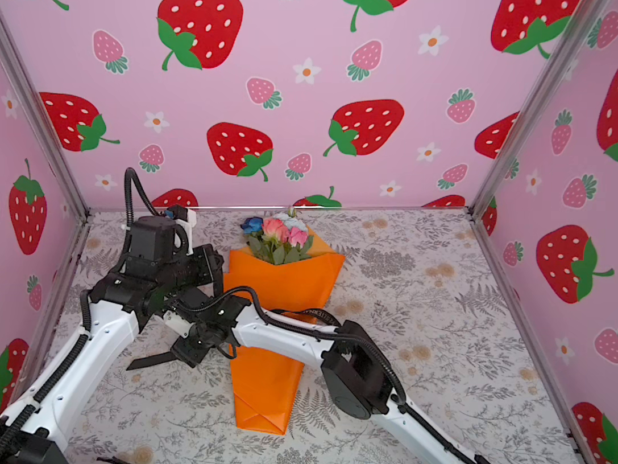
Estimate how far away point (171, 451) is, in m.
0.821
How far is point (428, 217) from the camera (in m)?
1.237
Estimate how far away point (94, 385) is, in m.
0.494
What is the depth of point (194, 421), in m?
0.857
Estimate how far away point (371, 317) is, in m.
1.017
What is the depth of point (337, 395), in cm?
62.0
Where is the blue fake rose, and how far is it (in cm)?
(252, 225), 113.9 cm
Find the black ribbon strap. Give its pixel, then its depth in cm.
(171, 357), 94.7 cm
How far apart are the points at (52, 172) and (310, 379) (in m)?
0.862
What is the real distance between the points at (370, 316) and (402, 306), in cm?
9.1
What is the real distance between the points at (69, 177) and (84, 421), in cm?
65.5
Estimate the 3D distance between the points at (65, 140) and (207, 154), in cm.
37.3
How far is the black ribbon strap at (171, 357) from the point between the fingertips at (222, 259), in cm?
29.6
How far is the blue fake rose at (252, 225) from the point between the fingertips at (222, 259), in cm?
34.6
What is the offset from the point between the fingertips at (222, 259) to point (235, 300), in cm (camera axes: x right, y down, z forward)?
2.9, 7.2, -6.4
